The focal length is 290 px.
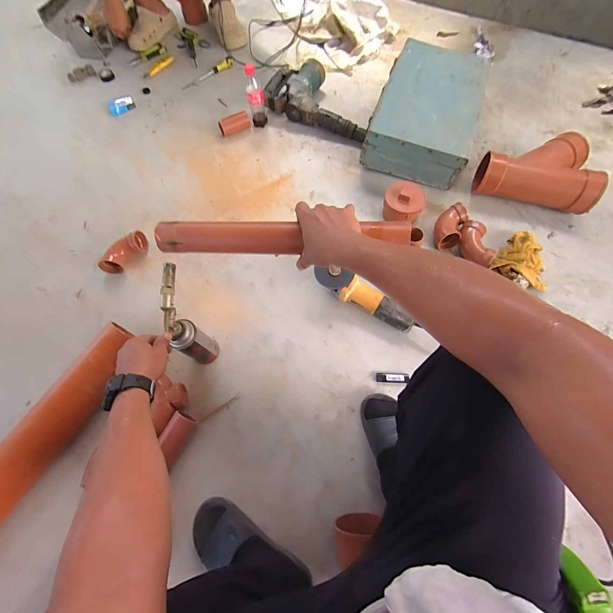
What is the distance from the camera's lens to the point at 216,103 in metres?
1.09

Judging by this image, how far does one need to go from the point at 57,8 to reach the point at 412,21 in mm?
1417

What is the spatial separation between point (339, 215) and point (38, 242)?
3.136 ft

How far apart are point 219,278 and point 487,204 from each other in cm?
81.6

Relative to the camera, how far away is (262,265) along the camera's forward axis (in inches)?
33.14

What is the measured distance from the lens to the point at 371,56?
115.5 cm

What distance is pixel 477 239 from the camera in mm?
789

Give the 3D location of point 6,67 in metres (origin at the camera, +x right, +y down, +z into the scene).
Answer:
(-1.202, -0.955, 1.171)

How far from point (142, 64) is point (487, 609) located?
5.602ft

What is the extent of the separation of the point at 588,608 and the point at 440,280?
1.222 ft

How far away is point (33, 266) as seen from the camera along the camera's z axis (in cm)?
84.5

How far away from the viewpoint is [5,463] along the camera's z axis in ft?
1.99

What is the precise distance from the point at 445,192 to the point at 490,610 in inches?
37.09

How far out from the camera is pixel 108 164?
3.270 feet

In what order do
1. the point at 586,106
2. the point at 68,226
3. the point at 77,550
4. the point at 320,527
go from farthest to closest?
the point at 586,106 → the point at 68,226 → the point at 320,527 → the point at 77,550

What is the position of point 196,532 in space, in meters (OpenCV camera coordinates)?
(-0.219, 0.450, 0.581)

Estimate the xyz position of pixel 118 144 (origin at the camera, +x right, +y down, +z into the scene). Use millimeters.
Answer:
(-660, -570, 1027)

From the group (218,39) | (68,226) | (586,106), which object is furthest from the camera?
(218,39)

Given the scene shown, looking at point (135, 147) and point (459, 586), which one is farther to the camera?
point (135, 147)

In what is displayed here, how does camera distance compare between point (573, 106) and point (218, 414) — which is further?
point (573, 106)

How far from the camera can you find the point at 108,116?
107.8 centimetres

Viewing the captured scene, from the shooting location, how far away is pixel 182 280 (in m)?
0.83
